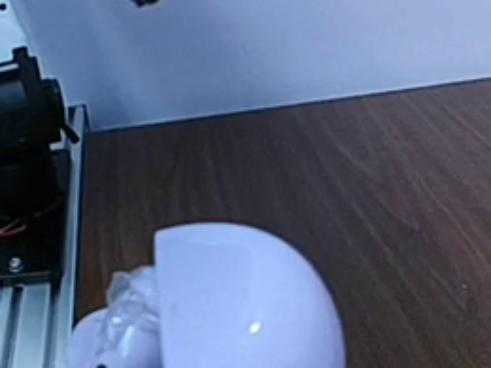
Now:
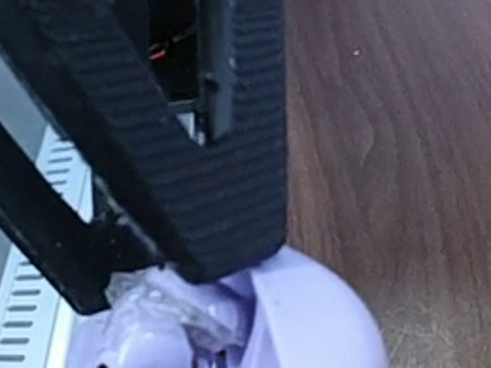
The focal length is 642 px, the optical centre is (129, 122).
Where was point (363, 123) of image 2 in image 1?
hidden
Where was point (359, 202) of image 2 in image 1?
hidden
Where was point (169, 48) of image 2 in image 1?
[29, 223]
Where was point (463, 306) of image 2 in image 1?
out of view
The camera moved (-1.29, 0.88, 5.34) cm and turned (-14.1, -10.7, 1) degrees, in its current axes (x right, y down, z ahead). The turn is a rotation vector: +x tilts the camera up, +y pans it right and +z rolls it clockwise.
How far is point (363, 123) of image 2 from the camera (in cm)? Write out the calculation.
Same point in image 1: hidden, so can't triangulate
Estimated depth ≈ 39.7 cm
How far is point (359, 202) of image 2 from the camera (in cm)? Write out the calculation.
Same point in image 1: hidden, so can't triangulate
Estimated depth ≈ 35.0 cm
